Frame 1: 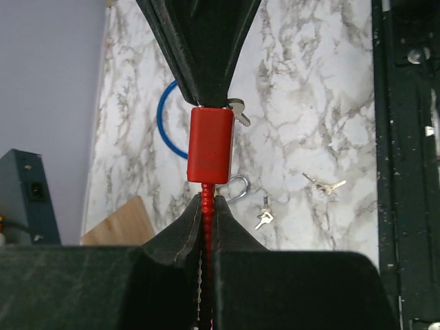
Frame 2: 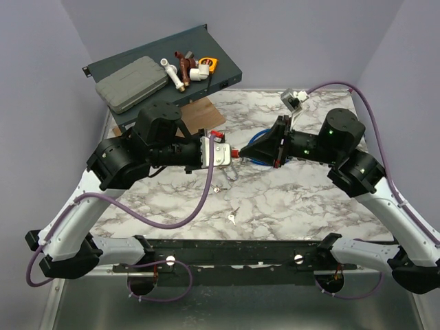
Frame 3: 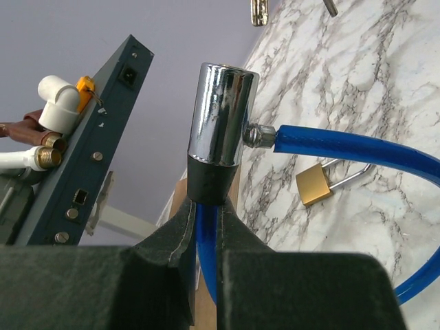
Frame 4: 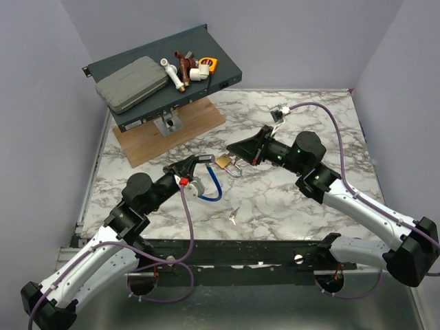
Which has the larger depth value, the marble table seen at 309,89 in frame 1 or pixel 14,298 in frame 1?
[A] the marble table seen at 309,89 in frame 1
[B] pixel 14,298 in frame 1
A
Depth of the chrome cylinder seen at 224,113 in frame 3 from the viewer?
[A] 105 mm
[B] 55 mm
A
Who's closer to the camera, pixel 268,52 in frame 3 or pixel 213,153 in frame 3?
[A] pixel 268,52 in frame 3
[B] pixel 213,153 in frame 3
B
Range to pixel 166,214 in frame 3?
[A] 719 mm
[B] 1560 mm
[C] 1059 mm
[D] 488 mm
A
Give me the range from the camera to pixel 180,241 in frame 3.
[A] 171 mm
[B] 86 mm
B
